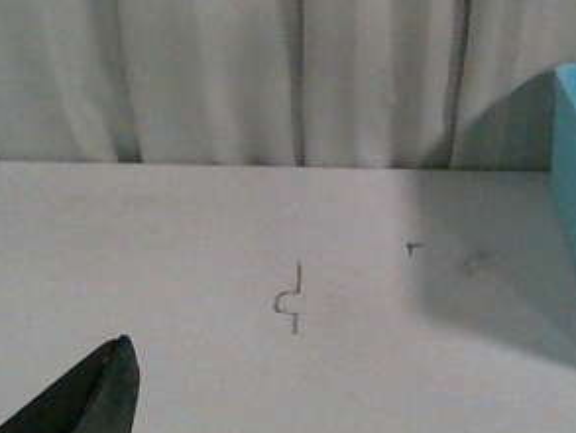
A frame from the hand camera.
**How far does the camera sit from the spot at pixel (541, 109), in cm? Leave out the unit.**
60.1

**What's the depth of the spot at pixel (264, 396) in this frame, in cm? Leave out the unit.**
45.8

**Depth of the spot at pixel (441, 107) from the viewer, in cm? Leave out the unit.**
61.2

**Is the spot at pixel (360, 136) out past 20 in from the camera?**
yes

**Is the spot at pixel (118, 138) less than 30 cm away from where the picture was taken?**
no

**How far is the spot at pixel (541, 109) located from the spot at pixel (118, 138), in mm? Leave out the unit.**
348

